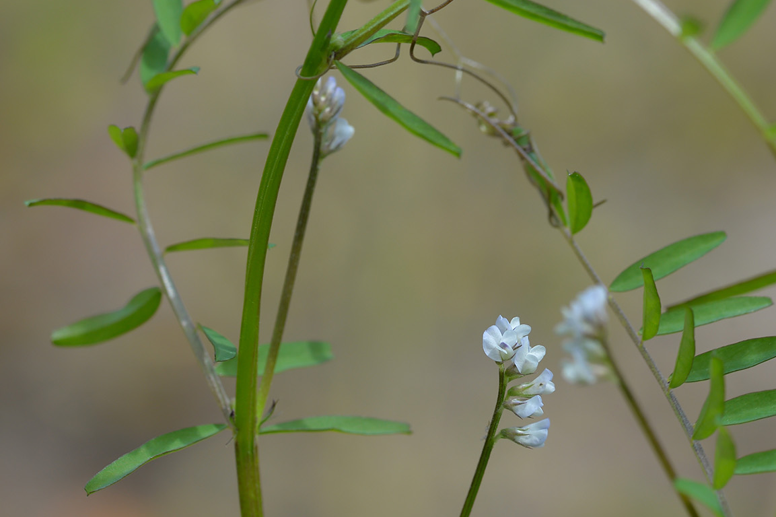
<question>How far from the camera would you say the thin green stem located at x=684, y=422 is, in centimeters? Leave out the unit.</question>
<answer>7.8</answer>
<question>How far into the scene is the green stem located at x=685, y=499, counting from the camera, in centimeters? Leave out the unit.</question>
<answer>7.2</answer>
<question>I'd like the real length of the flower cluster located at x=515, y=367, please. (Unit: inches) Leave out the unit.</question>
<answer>0.4</answer>
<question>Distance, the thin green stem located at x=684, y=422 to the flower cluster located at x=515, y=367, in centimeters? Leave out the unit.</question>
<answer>1.5</answer>
